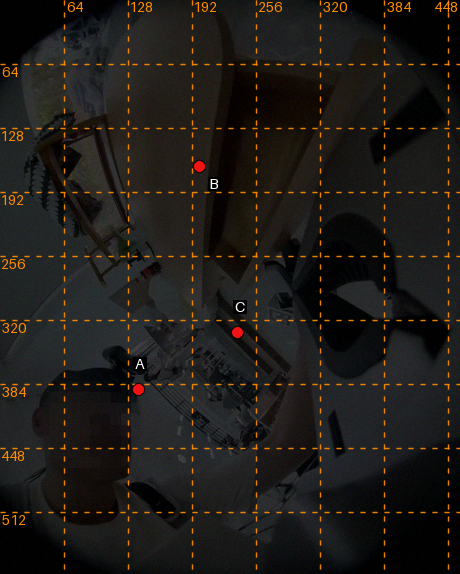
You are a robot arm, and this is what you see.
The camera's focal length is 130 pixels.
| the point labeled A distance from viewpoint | 5.27 m |
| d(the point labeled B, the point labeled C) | 1.79 m |
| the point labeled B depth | 0.13 m |
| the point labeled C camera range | 1.75 m |
